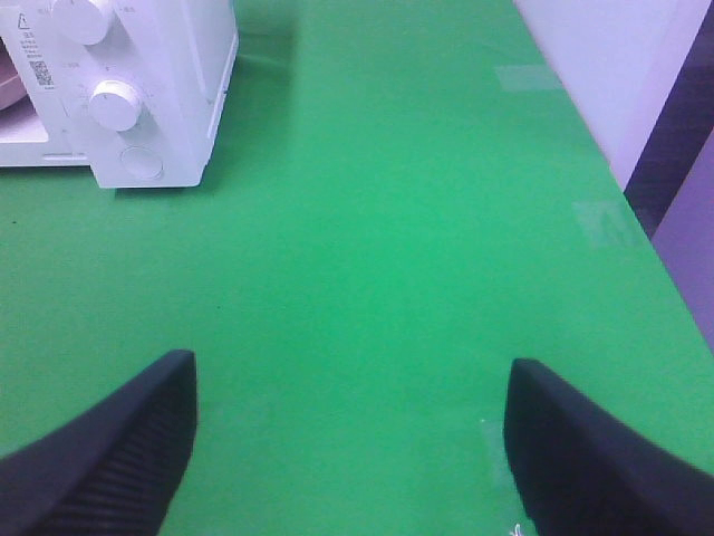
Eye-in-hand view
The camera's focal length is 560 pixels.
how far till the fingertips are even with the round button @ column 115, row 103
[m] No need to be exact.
approx. 0.35 meters

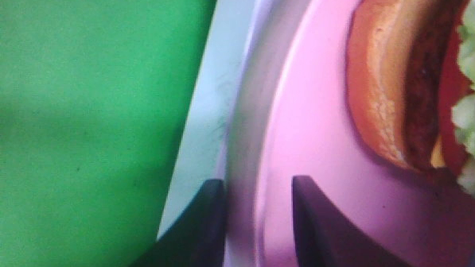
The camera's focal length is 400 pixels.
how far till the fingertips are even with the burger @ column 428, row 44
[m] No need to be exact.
approx. 0.06 meters

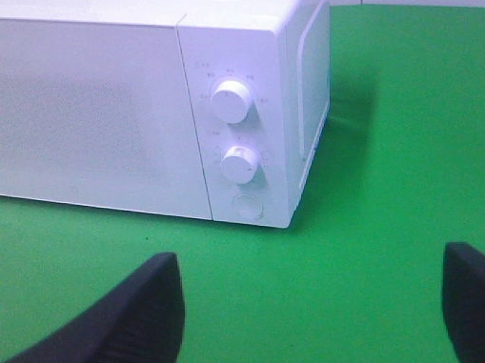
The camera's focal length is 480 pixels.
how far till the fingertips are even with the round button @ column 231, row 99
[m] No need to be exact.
approx. 0.33 meters

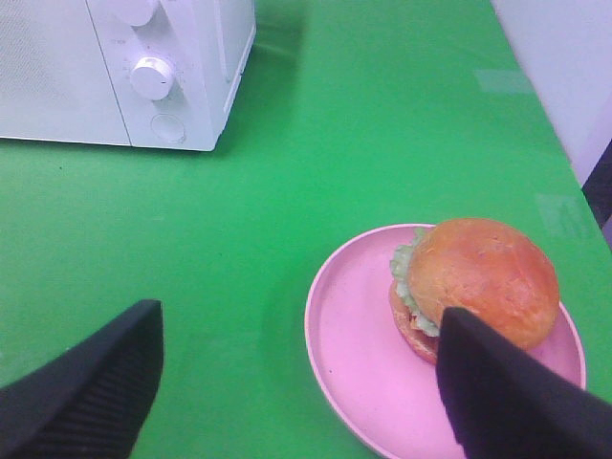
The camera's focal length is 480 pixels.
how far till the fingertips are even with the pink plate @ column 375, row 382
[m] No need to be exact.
approx. 0.20 meters

